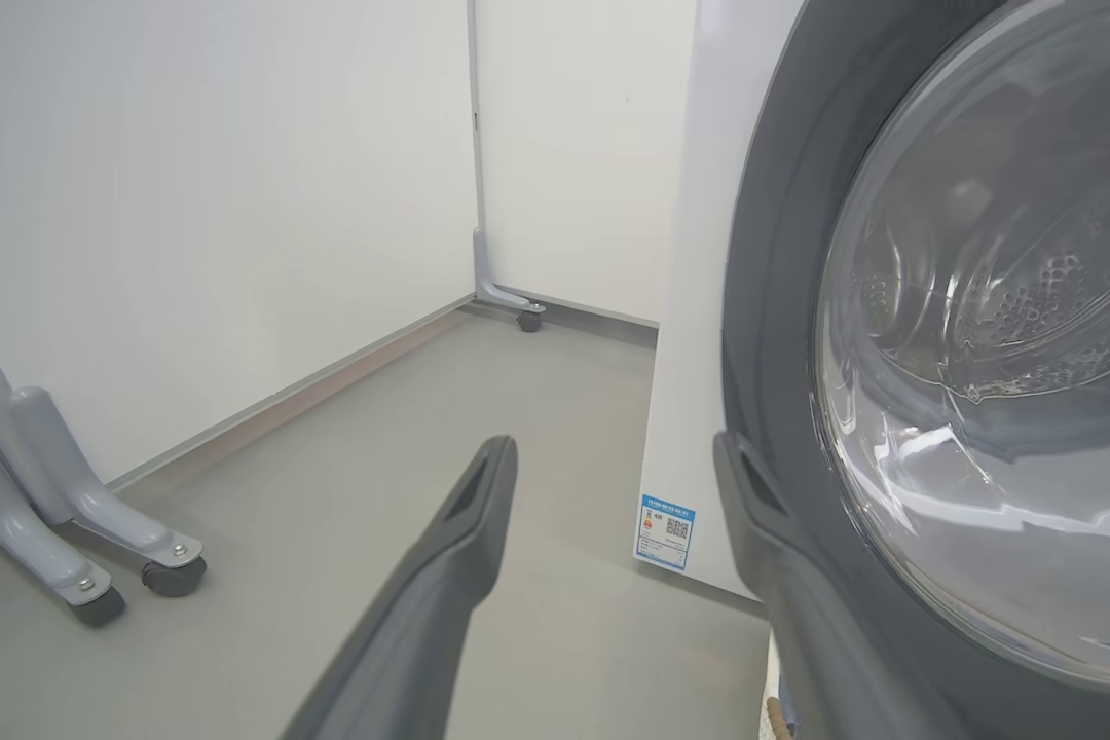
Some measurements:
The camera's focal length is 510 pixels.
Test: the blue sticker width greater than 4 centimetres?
yes

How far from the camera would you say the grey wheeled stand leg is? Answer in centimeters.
51.3

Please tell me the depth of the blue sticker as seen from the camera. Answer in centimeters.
56.5

